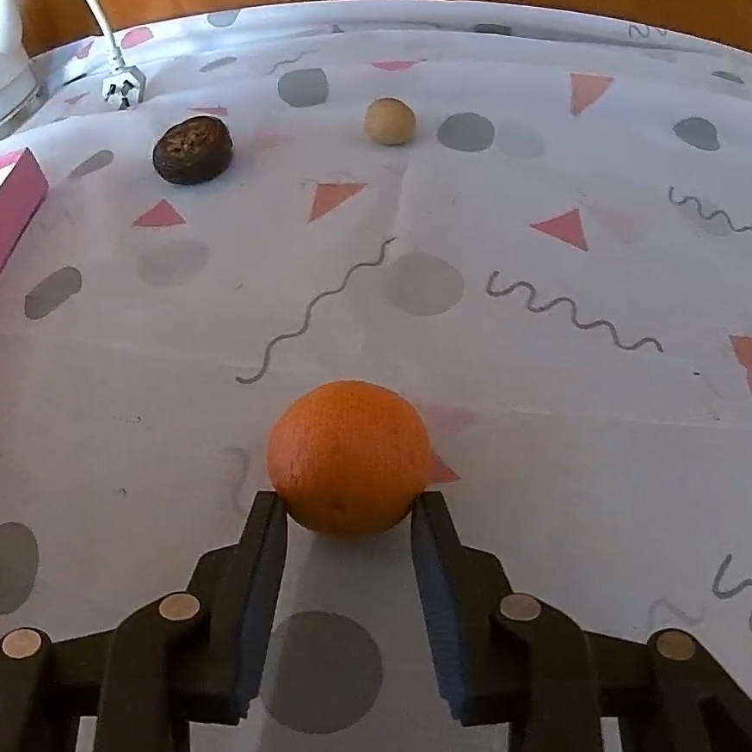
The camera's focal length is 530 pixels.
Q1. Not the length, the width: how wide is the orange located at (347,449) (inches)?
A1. In reality, the orange located at (347,449) is 1.4 in wide.

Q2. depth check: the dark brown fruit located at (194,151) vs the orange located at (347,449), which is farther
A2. Between the dark brown fruit located at (194,151) and the orange located at (347,449), the greater distance from the camera belongs to the dark brown fruit.

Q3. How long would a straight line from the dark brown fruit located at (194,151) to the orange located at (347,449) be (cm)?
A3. A string stretched from the dark brown fruit located at (194,151) to the orange located at (347,449) would measure 18.9 cm.

